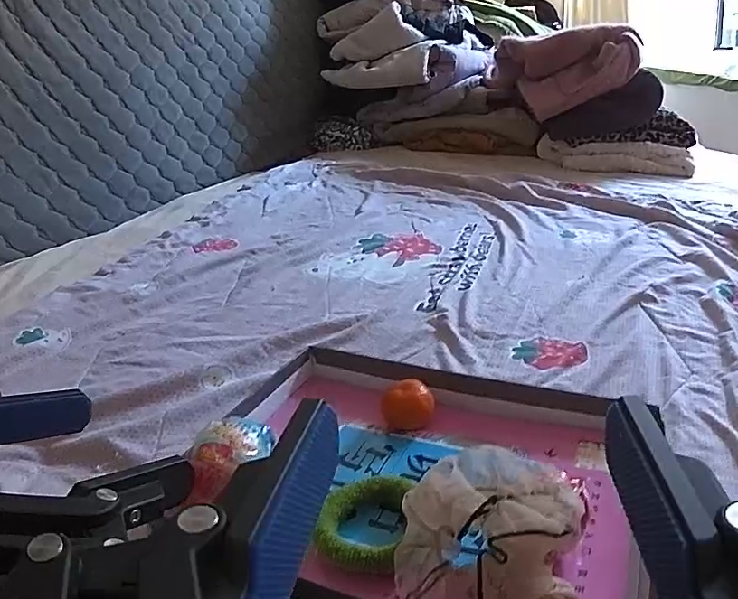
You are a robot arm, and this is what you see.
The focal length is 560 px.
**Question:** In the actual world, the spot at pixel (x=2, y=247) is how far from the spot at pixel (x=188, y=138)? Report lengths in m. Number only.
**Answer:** 0.487

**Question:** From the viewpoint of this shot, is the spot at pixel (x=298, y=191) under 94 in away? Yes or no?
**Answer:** Yes.

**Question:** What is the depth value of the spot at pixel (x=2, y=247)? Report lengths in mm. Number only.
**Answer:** 730

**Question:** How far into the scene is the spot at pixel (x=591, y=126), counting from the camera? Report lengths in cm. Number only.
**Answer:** 116.6

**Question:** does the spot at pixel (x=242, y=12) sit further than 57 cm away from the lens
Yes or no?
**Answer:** Yes.

